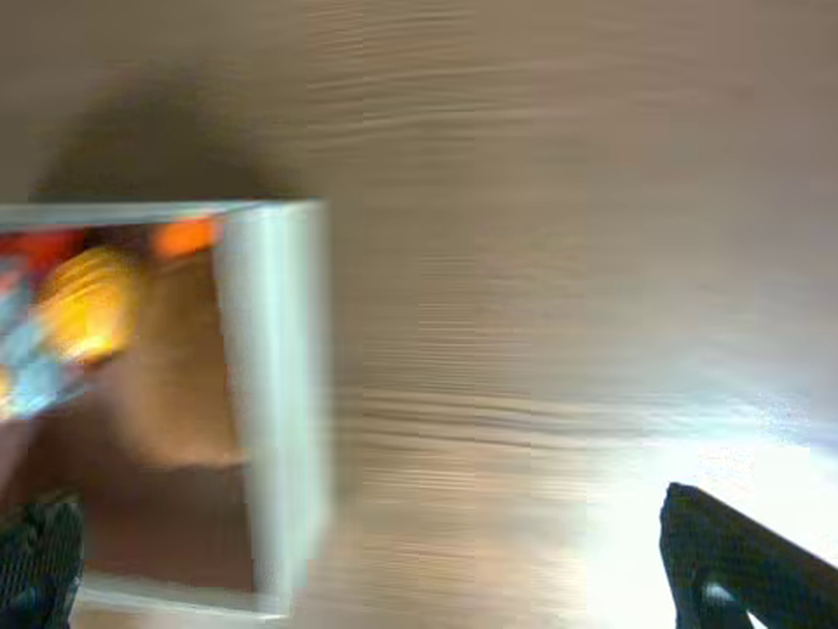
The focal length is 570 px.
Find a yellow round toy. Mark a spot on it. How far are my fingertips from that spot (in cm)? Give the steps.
Where the fingertips would meet: pixel (356, 520), depth ≈ 9.5 cm
Yellow round toy: pixel (93, 287), depth ≈ 28.3 cm
Forward = object depth − fingertip depth = 28.3 − 9.5 = 18.8 cm
Right of the fingertips ≈ -13.2 cm
Down from the fingertips ≈ -4.7 cm
Distance = √(forward² + right² + down²) = √(18.8² + (-13.2)² + (-4.7)²) = 23.4 cm
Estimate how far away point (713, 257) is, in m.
0.277
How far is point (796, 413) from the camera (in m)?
0.283
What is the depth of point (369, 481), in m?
0.341
